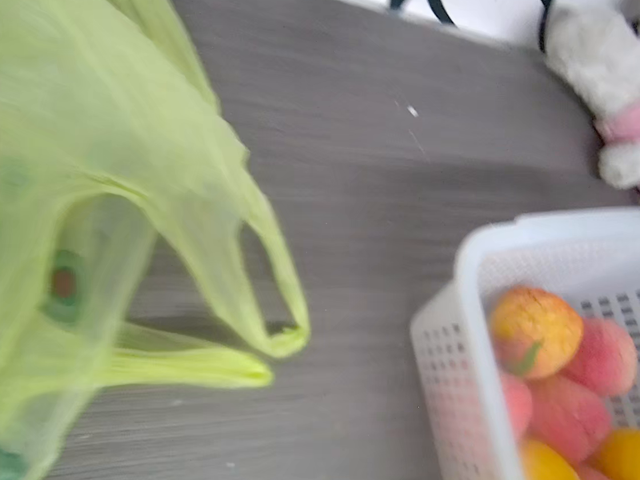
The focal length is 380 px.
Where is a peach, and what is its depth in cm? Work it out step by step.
Location: (602, 367)
Edge pixels: (592, 390), (620, 325)
Size in pixels = √((620 − 592)² + (390 − 325)²) = 71 px
True size ≈ 5.7 cm
Distance from the camera = focal length × true size ÷ size in pixels = 380 × 5.7 ÷ 71 = 30.5 cm
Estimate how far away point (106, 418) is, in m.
0.237
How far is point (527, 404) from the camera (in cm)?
28.8
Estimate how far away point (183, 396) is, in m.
0.254
